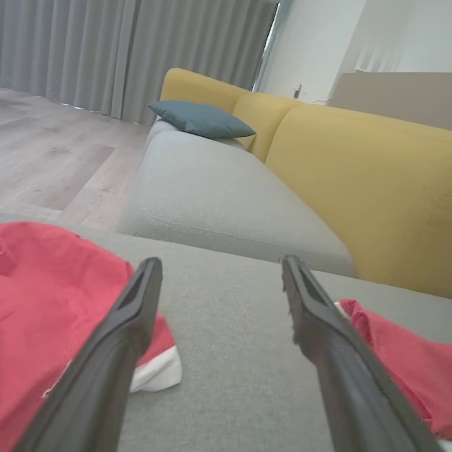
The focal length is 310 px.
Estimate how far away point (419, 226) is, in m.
0.663
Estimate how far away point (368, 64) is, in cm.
170.5
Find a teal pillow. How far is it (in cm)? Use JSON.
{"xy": [201, 120], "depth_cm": 163.9}
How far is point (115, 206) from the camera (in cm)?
138.9
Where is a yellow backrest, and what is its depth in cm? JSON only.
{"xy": [424, 195], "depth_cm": 65.4}
